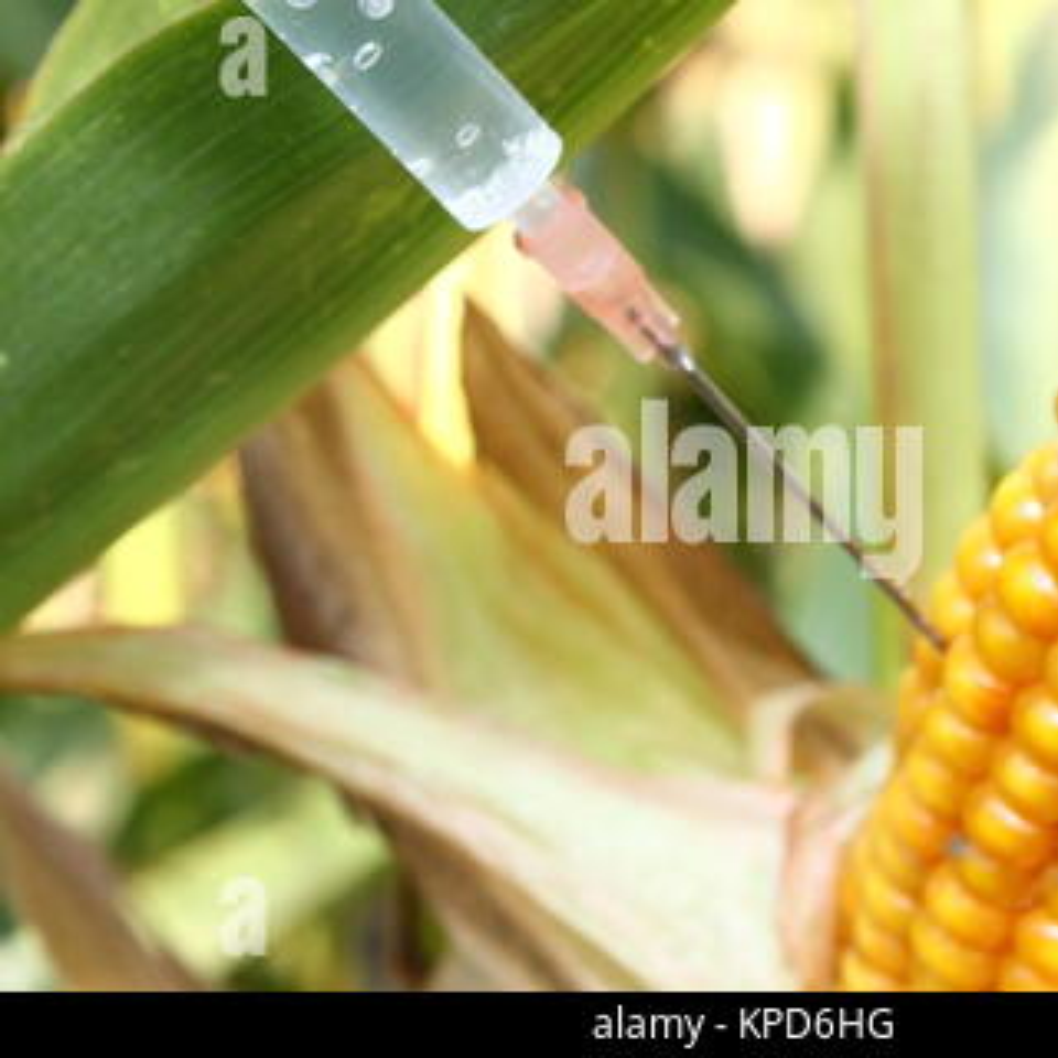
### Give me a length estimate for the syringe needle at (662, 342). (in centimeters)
About 5 cm, I think.

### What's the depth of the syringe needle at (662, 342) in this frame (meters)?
I'd estimate 0.27 m.

